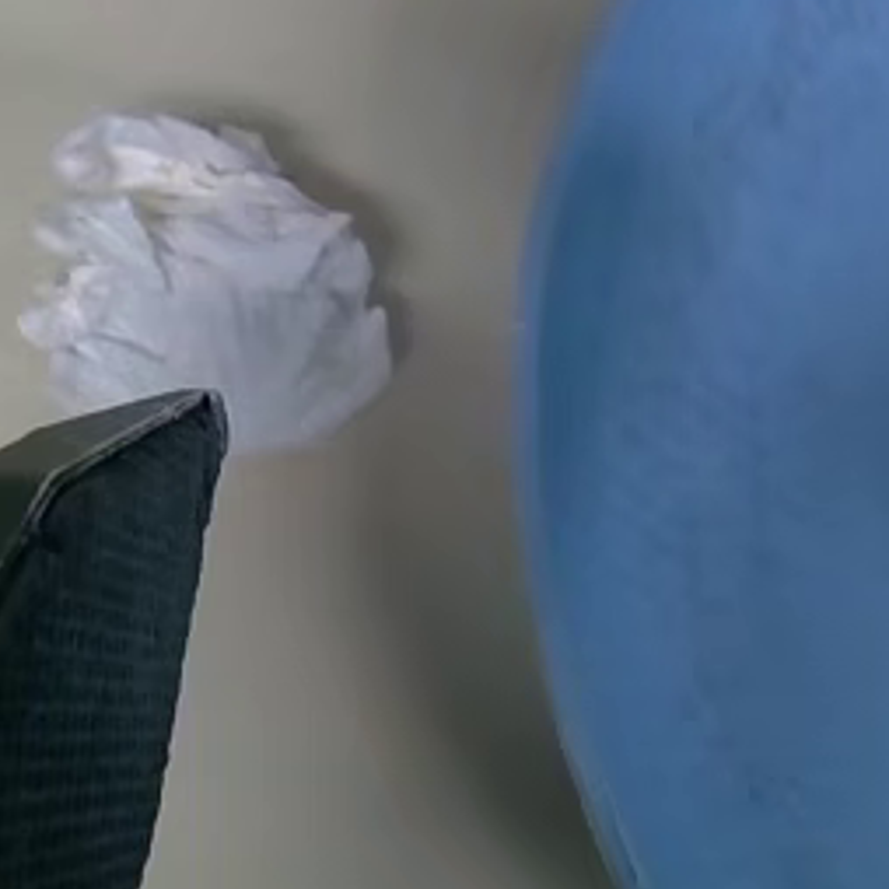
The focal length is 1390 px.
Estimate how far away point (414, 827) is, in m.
0.130
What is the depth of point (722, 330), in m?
0.148
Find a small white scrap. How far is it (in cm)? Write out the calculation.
Location: (211, 278)
Endpoints: (52, 254), (382, 317)
Apparent span = √((382 − 52)² + (317 − 254)²) = 336 px
True span ≈ 3.8 cm
Distance from the camera = focal length × true span / apparent span = 1390 × 3.8 / 336 = 15.7 cm
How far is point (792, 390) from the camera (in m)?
0.148
